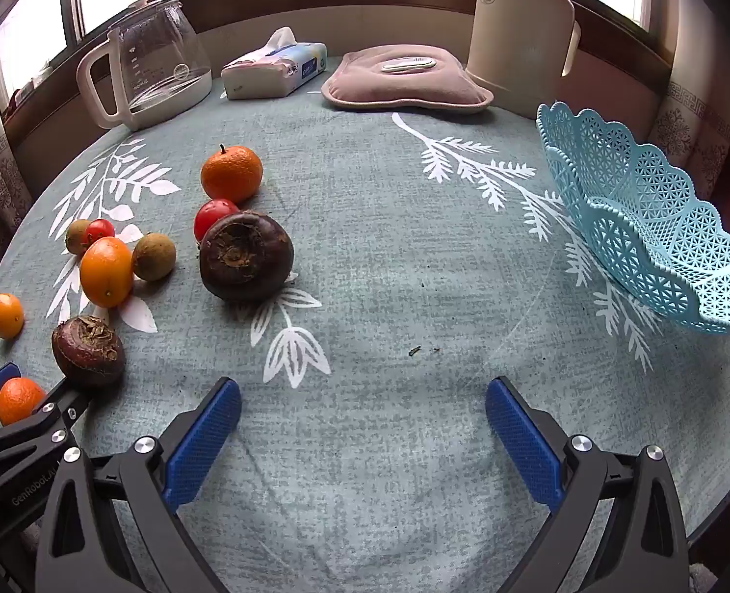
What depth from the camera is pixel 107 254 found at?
0.378 ft

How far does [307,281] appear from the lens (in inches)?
5.40

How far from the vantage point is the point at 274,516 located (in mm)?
79

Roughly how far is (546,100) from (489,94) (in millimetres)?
102

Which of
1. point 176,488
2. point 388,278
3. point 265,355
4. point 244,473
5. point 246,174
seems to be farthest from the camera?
point 246,174

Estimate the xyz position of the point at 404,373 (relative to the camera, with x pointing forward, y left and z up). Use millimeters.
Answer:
(112, -15, -29)

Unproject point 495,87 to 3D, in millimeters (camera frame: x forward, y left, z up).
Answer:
(262, -151, 240)

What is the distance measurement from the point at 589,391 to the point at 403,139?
0.676 ft

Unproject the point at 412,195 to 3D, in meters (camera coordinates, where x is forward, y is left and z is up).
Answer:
(0.170, -0.028, 0.059)

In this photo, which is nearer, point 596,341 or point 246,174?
point 596,341

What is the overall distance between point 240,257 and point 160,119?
0.36 m

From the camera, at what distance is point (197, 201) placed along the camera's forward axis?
177mm

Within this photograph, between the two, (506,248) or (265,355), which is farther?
(506,248)

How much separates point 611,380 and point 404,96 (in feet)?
0.88

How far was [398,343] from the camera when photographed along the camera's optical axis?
120mm

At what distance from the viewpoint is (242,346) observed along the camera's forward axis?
0.388ft

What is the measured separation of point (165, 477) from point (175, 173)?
23.1 cm

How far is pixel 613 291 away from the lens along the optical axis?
5.23 inches

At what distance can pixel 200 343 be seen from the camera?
11.9cm

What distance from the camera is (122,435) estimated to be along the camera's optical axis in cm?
8.9

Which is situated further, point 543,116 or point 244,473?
point 543,116

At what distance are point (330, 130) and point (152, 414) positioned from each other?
0.23 m

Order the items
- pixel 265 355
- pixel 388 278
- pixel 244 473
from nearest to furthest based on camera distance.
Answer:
pixel 244 473
pixel 265 355
pixel 388 278
